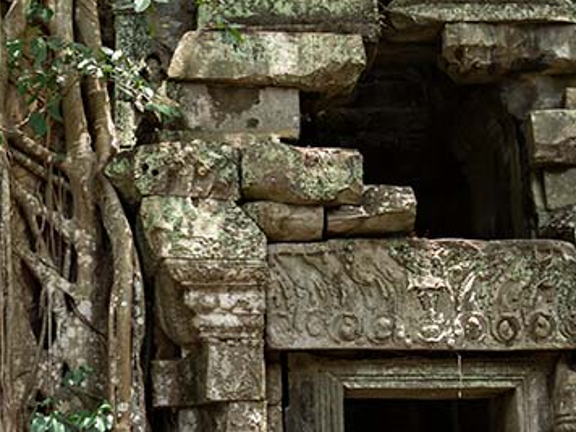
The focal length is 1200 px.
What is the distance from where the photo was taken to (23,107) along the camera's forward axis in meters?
5.07

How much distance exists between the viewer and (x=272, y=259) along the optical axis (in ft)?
16.9

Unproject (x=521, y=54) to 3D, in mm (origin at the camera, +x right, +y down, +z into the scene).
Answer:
(1040, -733, 5676)

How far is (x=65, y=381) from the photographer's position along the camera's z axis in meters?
4.73

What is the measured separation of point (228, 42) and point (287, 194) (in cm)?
75

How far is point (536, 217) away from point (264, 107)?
1.33 metres

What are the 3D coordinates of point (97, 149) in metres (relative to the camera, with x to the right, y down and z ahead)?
(-0.82, -0.29, 5.13)

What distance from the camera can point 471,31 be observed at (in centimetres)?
564

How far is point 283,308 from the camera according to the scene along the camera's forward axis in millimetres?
5109

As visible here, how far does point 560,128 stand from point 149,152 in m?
1.89

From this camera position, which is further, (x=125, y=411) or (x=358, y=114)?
(x=358, y=114)

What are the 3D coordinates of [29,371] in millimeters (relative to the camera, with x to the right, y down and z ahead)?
(-1022, 619, 4679)

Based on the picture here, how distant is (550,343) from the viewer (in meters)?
5.31

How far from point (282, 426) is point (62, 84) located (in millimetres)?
1726

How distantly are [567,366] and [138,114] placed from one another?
2.16 metres

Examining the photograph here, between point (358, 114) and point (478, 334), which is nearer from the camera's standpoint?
point (478, 334)

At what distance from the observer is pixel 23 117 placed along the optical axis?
5.06 meters

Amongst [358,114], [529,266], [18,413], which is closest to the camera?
[18,413]

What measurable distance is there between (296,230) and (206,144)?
531 mm

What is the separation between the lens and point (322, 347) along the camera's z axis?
513 cm

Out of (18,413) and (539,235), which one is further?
(539,235)

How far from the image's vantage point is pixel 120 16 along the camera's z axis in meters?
5.51

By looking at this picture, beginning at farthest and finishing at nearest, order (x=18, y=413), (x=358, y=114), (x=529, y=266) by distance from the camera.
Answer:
(x=358, y=114), (x=529, y=266), (x=18, y=413)
